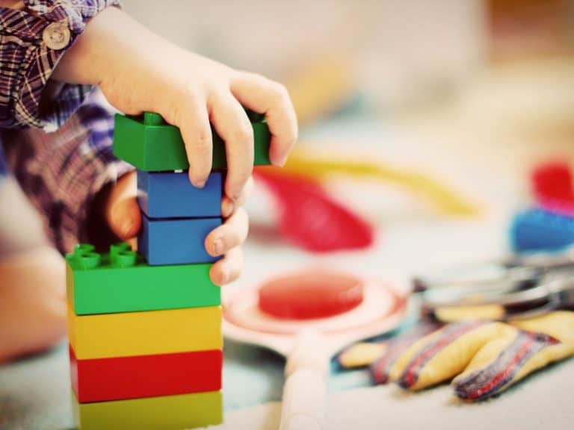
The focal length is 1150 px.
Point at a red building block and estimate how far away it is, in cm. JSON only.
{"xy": [146, 375], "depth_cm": 49.6}
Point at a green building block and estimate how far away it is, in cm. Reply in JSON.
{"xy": [169, 142], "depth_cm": 47.7}
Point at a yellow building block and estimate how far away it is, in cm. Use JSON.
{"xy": [144, 331], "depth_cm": 49.3}
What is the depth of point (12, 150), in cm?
68.7
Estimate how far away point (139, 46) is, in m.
0.507
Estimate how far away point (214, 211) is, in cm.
49.5
